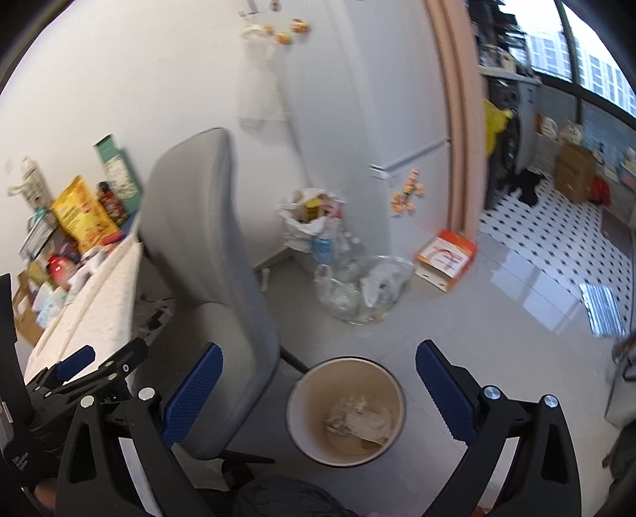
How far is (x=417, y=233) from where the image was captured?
989 mm

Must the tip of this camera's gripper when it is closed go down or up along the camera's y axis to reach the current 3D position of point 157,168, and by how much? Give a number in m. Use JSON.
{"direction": "up", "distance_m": 0.328}

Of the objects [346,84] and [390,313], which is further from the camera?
[390,313]

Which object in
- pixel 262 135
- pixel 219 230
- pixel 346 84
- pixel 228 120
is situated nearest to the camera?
pixel 219 230

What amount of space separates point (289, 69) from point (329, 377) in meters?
1.041

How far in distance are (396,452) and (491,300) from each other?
760 mm

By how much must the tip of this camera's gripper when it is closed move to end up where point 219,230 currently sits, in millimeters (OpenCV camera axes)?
(-152, -101, 220)

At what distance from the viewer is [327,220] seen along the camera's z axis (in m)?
1.025

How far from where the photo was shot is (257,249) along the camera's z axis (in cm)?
127.6

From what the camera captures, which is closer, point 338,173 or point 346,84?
point 346,84

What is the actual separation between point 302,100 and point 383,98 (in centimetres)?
36.6

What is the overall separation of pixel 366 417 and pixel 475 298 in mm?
731

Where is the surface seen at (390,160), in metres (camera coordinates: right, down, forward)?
(0.238, -0.365, 0.712)

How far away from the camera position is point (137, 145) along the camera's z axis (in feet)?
2.275

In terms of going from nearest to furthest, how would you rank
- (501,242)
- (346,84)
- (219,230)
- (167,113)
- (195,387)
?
(195,387) → (219,230) → (346,84) → (167,113) → (501,242)

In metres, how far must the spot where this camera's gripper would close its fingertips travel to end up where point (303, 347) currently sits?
0.929

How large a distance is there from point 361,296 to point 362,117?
63.5cm

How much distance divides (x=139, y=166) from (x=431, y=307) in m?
1.395

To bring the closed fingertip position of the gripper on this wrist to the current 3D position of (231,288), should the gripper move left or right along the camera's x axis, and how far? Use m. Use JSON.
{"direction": "left", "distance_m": 0.147}

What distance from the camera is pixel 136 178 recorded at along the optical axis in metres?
0.763

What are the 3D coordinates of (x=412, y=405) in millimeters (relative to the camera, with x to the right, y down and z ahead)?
(337, 473, 731)

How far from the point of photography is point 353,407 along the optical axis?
0.620 metres

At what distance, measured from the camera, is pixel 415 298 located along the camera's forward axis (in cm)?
103.7

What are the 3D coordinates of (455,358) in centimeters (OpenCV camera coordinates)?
(53.3, 33.1, 79.6)

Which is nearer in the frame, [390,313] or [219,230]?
[219,230]

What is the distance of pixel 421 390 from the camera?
0.759 metres

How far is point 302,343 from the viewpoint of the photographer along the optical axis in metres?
1.030
